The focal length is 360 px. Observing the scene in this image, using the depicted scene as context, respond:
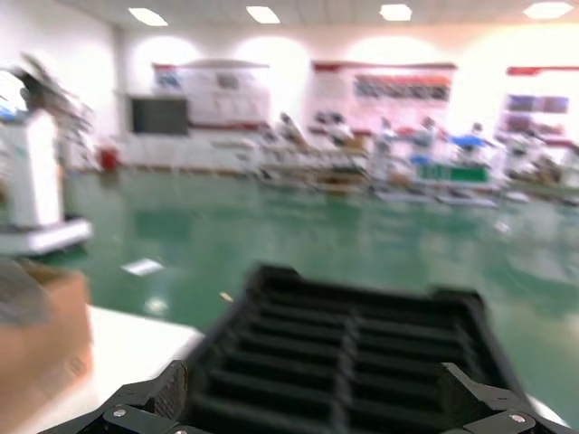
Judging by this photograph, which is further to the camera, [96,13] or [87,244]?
[96,13]

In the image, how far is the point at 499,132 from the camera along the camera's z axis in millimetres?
5570

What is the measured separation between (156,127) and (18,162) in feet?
13.901

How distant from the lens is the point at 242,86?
6.442m

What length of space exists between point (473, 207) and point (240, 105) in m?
4.310

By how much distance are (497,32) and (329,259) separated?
4.858m

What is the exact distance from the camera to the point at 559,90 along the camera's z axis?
17.369 feet

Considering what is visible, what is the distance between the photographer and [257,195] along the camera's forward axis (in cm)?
564.6

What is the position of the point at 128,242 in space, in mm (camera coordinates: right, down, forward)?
(-1568, 225, 3388)

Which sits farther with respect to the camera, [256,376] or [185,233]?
[185,233]

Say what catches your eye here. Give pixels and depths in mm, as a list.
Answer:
- box (46, 334): 464 mm
- crate (344, 344): 445 mm

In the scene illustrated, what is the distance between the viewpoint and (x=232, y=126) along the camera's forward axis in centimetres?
658.0

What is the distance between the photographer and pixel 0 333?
40.5cm

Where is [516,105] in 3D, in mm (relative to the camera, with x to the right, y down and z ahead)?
(3505, -1780, 5470)

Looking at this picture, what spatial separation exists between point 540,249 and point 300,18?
16.263 feet

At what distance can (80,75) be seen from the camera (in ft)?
20.649

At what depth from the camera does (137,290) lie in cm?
244.1

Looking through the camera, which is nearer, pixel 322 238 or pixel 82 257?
pixel 82 257
